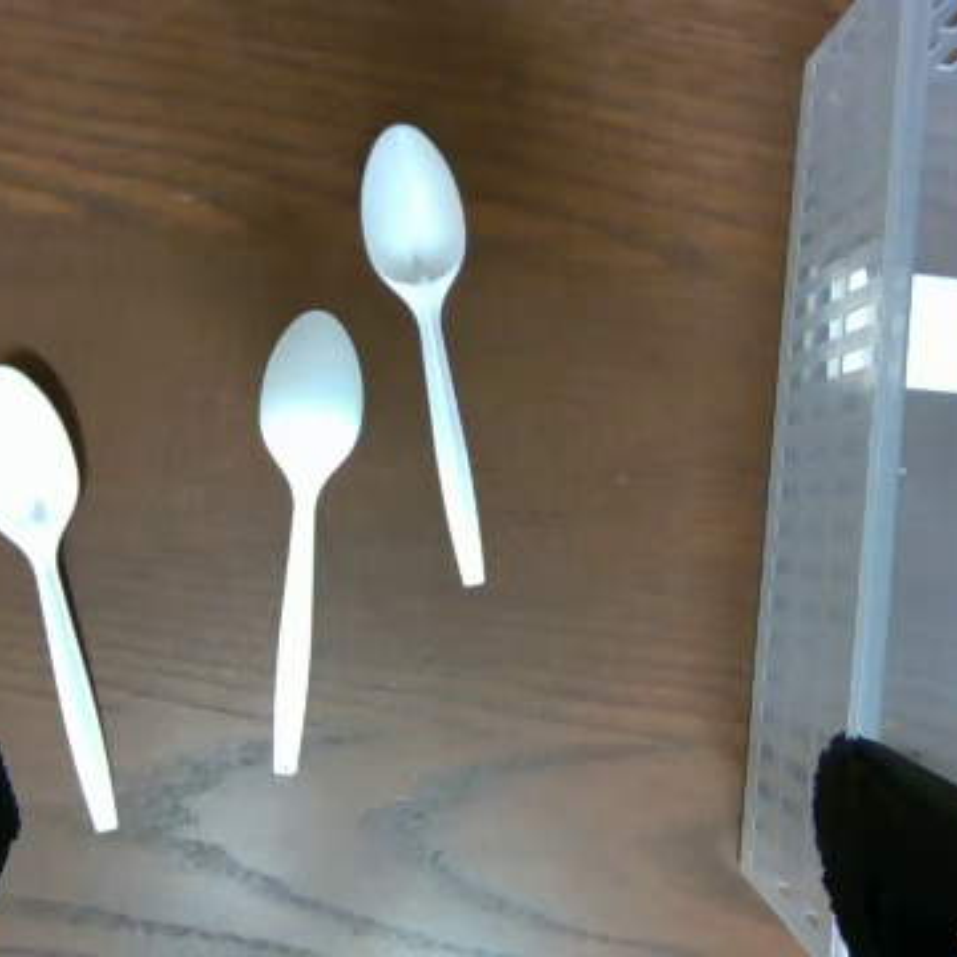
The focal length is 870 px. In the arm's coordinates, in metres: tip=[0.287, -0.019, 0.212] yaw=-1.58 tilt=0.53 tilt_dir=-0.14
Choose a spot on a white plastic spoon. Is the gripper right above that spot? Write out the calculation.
White plastic spoon: at (19, 463)
Spot straight below the gripper: (350, 611)
Error right in the image ≈ -0.118 m
Error up in the image ≈ 0.052 m
Image right, in the arm's axes = (cos(yaw), sin(yaw)) = (cos(-1.58), sin(-1.58)) = (-0.009, -1.000)
Image up, in the arm's axes = (-sin(yaw), cos(yaw)) = (1.000, -0.009)
Move = error right × image right + error up × image up = -0.118 × (-0.009, -1.000) + 0.052 × (1.000, -0.009) = (0.053, 0.118) m
Target = tip + move = (0.287, -0.019) + (0.053, 0.118) = (0.340, 0.099) m
Distance to move = √(0.053² + 0.118²) = 0.129 m
Lined up (within 0.02 m)? 0.129 ≥ 0.02, so no
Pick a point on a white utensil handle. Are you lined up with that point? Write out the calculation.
White utensil handle: at (81, 708)
Spot straight below the gripper: (350, 611)
Error right in the image ≈ -0.097 m
Error up in the image ≈ -0.035 m
Image right, in the arm's axes = (cos(yaw), sin(yaw)) = (cos(-1.58), sin(-1.58)) = (-0.009, -1.000)
Image up, in the arm's axes = (-sin(yaw), cos(yaw)) = (1.000, -0.009)
Move = error right × image right + error up × image up = -0.097 × (-0.009, -1.000) + (-0.035) × (1.000, -0.009) = (-0.034, 0.097) m
Target = tip + move = (0.287, -0.019) + (-0.034, 0.097) = (0.253, 0.078) m
Distance to move = √((-0.034)² + 0.097²) = 0.103 m
Lined up (within 0.02 m)? 0.103 ≥ 0.02, so no
